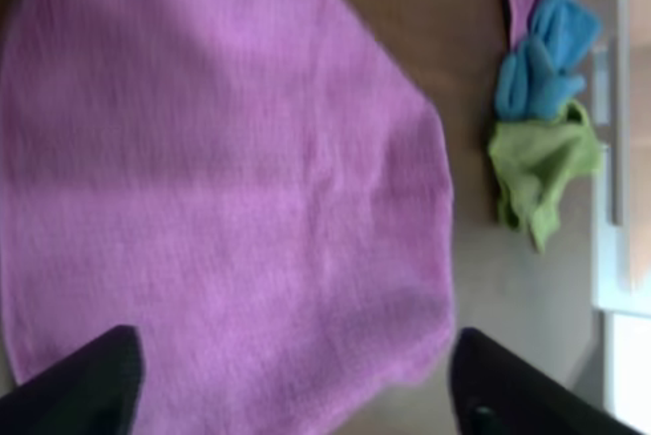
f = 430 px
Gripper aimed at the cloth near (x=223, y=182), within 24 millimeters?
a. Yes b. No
b
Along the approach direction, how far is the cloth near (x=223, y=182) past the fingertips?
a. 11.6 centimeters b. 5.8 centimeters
a
